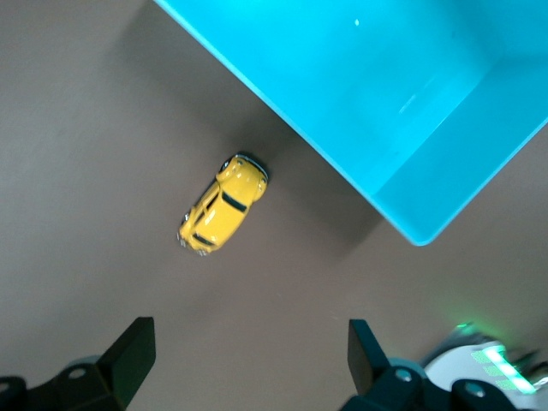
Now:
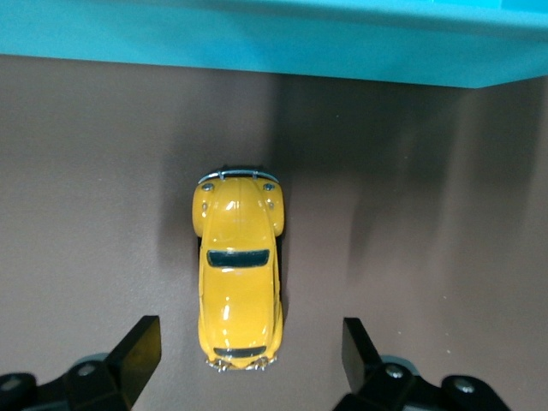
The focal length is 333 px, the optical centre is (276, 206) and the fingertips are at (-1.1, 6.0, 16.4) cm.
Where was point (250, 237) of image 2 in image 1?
[244, 196]
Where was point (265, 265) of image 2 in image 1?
[242, 212]
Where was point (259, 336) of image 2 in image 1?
[218, 239]
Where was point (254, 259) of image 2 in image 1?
[239, 207]
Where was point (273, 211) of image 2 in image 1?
[258, 192]
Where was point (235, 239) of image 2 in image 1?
[238, 193]
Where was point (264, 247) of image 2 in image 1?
[246, 204]
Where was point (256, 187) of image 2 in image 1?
[259, 176]
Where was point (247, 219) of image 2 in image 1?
[247, 188]
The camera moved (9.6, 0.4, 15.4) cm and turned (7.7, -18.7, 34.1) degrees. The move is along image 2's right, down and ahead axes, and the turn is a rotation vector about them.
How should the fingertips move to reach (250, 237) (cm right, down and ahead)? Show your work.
Same point in image 1: (244, 196)
Lens distortion: small
Corrected for the turn = (244, 196) rotated by (-7.7, 18.7, -34.1) degrees = (361, 227)
Disparity in x = 361 - 250 = 111 px
Pixels from centre = 361 - 276 = 85 px
Depth = (focal length × move right - pixels from centre × move ahead) / disparity = (333 × 9.6 - 85 × 15.4) / 111 = (3196.8 - 1309) / 111 = 1887.8 / 111 = 17.0 cm
Right of the camera = (x - centre x) × depth / focal length = (250 - 276) × 17.0 / 333 = -1.3 cm
Down from the camera = (y - centre y) × depth / focal length = (237 - 206) × 17.0 / 333 = 1.6 cm
From the fingertips = (right, down, depth) - fingertips = (-1.3, 1.6, 17.0) - (-1.1, 6.0, 16.4) = (-0.2, -4.4, 0.6) cm
Would closing now pinch that exact spot? no
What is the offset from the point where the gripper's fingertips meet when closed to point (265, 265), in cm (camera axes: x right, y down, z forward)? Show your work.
Same point in image 1: (242, 212)
Lens distortion: small
Corrected for the turn = (242, 212) rotated by (-7.7, 18.7, -34.1) degrees = (369, 242)
Disparity in x = 369 - 265 = 104 px
Pixels from centre = 369 - 276 = 93 px
Depth = (focal length × move right - pixels from centre × move ahead) / disparity = (333 × 9.6 - 93 × 15.4) / 104 = (3196.8 - 1432.2) / 104 = 1764.6 / 104 = 17.0 cm
Right of the camera = (x - centre x) × depth / focal length = (265 - 276) × 17.0 / 333 = -0.6 cm
Down from the camera = (y - centre y) × depth / focal length = (265 - 206) × 17.0 / 333 = 3.0 cm
From the fingertips = (right, down, depth) - fingertips = (-0.6, 3.0, 17.0) - (-1.1, 6.0, 16.4) = (0.5, -3.0, 0.6) cm
Would closing now pinch that exact spot? no
